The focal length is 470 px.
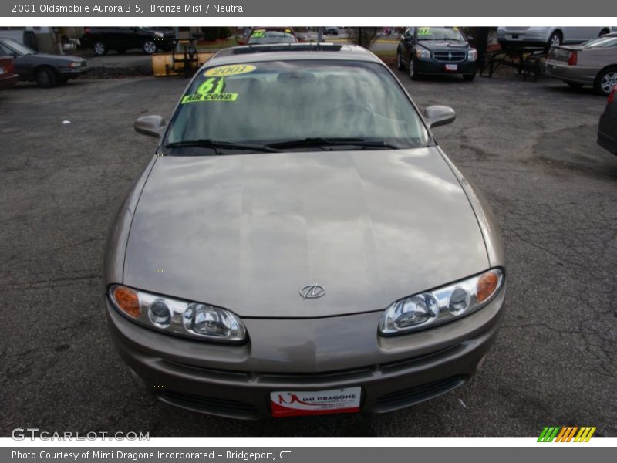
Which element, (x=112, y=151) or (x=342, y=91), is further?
(x=112, y=151)

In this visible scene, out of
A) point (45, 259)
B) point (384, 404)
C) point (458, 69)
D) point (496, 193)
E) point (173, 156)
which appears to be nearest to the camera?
point (384, 404)

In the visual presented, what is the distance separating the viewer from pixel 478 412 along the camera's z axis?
237cm

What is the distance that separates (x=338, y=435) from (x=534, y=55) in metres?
15.1

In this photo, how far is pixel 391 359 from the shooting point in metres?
1.86

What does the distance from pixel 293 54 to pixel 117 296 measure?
7.56 feet

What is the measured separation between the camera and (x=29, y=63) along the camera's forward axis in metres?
13.6

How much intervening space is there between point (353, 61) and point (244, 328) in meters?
2.37

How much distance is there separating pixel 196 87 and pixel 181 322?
79.1 inches

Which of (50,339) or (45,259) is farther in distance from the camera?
(45,259)

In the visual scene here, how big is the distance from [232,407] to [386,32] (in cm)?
3689

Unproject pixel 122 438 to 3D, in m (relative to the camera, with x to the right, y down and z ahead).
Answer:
(-0.89, 0.99, 2.26)

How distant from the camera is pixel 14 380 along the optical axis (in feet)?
8.54

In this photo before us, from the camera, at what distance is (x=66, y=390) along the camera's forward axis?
8.31ft

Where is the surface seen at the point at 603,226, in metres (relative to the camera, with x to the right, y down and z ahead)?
(2.74, -0.05, 4.38)

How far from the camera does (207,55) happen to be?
15859 mm

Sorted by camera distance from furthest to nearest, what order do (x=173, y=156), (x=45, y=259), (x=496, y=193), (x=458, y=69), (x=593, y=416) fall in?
(x=458, y=69)
(x=496, y=193)
(x=45, y=259)
(x=173, y=156)
(x=593, y=416)

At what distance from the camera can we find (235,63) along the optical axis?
3.45 meters

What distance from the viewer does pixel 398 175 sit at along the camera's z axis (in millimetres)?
2631

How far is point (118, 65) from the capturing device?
1873 cm

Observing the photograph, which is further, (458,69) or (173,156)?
(458,69)

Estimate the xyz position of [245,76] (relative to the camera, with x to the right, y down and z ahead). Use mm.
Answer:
(-439, -1081, 3293)

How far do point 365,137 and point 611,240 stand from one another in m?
2.62
